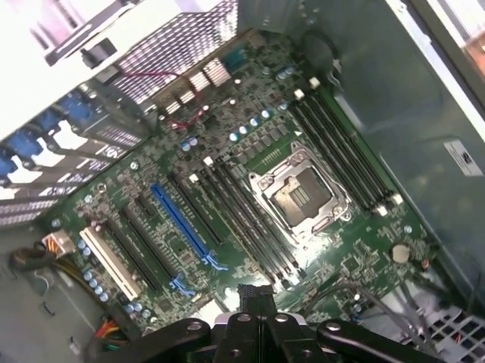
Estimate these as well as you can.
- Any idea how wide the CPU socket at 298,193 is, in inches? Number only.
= 3.0
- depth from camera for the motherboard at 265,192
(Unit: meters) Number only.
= 0.315
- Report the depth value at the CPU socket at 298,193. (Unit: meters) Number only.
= 0.322
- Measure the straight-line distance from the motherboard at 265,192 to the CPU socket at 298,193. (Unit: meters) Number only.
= 0.037
